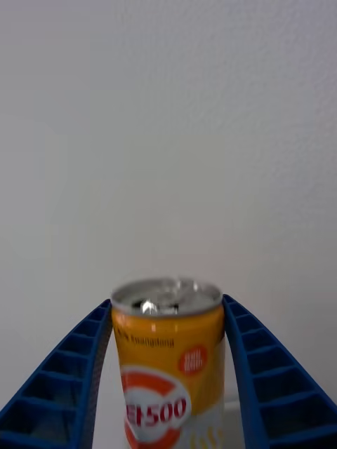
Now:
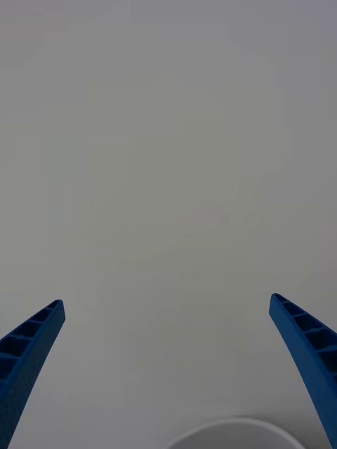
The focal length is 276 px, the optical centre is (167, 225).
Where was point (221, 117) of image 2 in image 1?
out of view
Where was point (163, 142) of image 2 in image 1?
out of view
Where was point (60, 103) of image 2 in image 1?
out of view
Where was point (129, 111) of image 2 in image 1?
out of view
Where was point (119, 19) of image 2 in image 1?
out of view
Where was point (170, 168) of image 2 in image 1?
out of view
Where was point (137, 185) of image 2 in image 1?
out of view
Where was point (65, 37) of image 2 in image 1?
out of view
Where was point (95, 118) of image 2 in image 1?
out of view
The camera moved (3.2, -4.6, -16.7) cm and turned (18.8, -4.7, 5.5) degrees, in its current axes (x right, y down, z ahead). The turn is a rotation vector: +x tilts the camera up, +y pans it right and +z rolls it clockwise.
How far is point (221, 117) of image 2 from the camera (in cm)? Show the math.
Same point in image 1: out of view, so can't triangulate
Depth ≈ 30.9 cm
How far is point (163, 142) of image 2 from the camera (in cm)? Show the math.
Same point in image 1: out of view, so can't triangulate
Depth ≈ 32.8 cm
